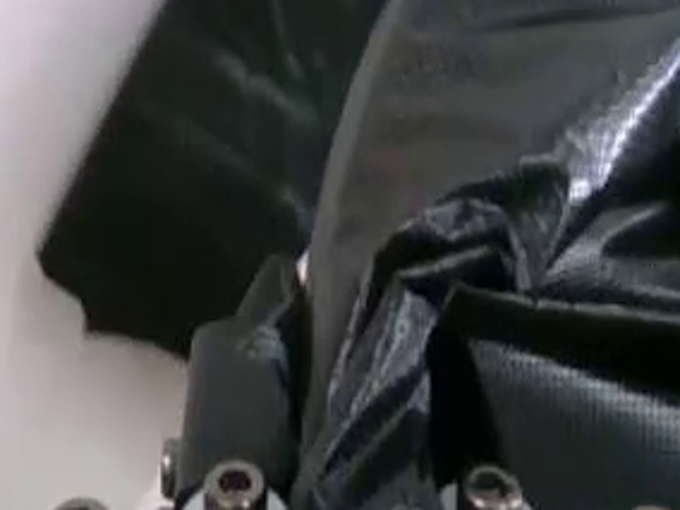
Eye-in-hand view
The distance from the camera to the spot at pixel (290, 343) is 12 cm.
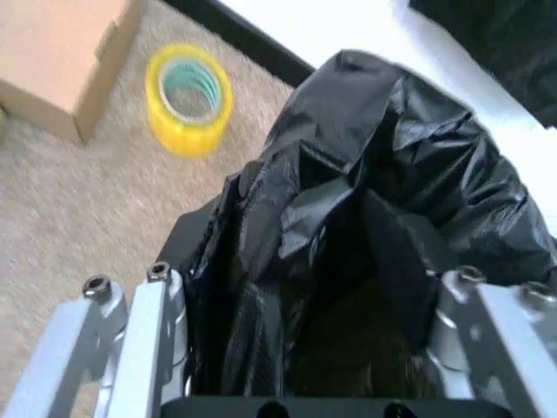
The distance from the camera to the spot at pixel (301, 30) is 45 cm.
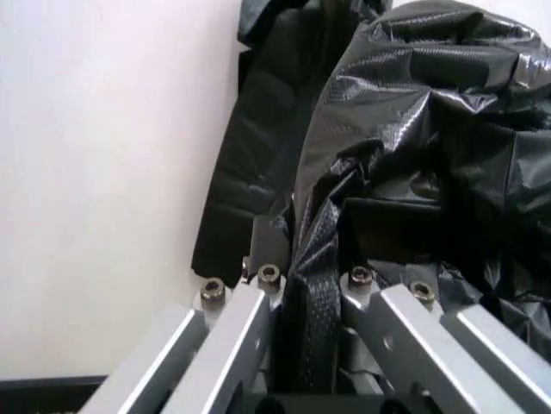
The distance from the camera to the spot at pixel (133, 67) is 34 cm.
